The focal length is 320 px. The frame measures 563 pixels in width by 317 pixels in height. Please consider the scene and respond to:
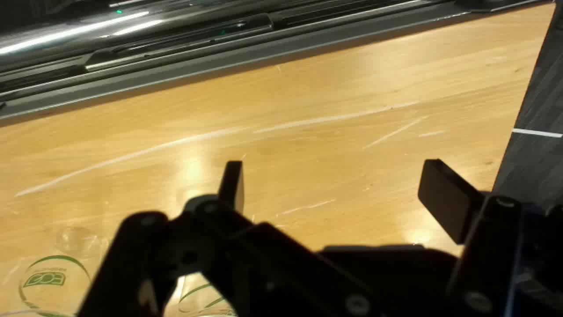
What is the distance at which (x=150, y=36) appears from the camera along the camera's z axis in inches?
10.89

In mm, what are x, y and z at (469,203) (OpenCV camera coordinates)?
(72, 17, 125)

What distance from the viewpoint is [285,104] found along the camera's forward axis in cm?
30.8

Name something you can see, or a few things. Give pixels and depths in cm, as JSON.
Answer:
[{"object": "green logo", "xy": [46, 282], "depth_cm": 40.7}]

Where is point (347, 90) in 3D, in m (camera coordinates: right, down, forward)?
(0.062, -0.066, 0.308)

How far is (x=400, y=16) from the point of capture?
0.947 feet

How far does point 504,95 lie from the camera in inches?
13.24

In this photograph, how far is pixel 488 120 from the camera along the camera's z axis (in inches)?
13.90

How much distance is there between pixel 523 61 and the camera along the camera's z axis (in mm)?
316

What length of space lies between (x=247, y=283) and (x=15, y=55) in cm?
29.6

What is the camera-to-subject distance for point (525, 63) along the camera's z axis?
317 millimetres

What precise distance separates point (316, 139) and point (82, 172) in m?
0.237

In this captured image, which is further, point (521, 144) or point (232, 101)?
point (521, 144)

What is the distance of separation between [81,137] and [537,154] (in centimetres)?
190.1

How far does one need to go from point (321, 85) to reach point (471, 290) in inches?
9.94

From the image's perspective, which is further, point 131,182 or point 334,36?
point 131,182

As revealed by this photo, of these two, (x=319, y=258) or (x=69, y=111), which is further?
(x=69, y=111)

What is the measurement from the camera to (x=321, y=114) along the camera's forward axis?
1.046 feet
